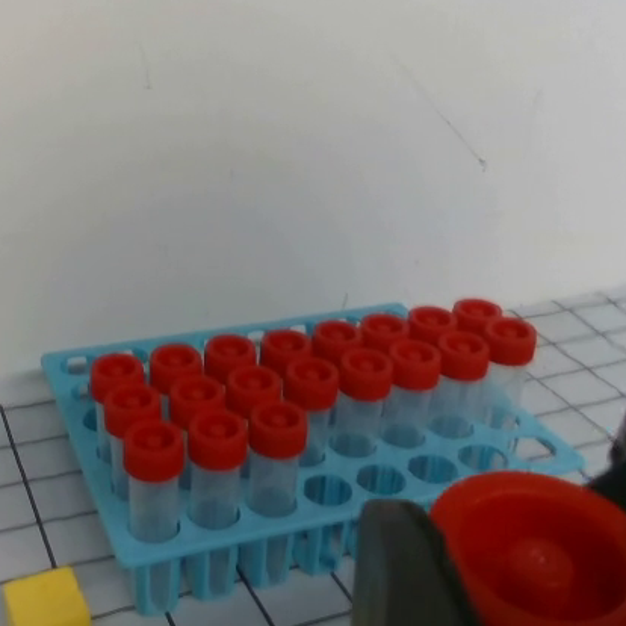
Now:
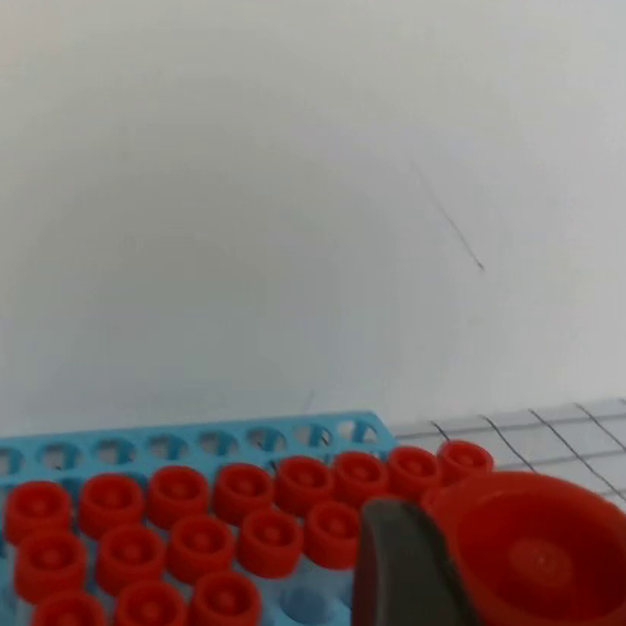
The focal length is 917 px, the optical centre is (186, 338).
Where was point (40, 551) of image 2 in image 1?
[122, 397]
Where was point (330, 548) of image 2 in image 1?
[363, 382]
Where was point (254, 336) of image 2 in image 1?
[289, 244]
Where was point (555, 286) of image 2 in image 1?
[559, 177]
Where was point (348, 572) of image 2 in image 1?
[379, 402]
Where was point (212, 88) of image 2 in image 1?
[227, 24]
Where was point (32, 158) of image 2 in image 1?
[83, 100]
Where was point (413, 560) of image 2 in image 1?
on the gripper
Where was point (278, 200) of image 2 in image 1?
[296, 118]
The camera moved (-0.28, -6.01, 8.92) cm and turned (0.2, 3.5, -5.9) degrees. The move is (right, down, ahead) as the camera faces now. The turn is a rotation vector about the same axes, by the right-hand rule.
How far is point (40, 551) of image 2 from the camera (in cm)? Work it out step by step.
Match in image 1: (122, 397)
Lens distortion: small
Without the rotation = (122, 397) rotated by (-0.2, -3.5, 5.9) degrees = (60, 391)
Parallax in y = 391 - 551 = -160 px
Pixels from centre = 391 - 338 = 53 px
Depth = (focal length * move down - pixels from centre * move ahead) / parallax = (917 * (-6.01) - 53 * 8.92) / (-160) = (-5511.17 - 472.76) / (-160) = -5983.93 / (-160) = 37.4 cm
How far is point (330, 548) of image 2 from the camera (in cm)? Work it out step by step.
Match in image 1: (363, 382)
Lens distortion: small
Without the rotation = (363, 382) rotated by (-0.2, -3.5, 5.9) degrees = (300, 400)
Parallax in y = 400 - 548 = -148 px
Pixels from centre = 400 - 338 = 62 px
Depth = (focal length * move down - pixels from centre * move ahead) / parallax = (917 * (-6.01) - 62 * 8.92) / (-148) = (-5511.17 - 553.04) / (-148) = -6064.21 / (-148) = 41.0 cm
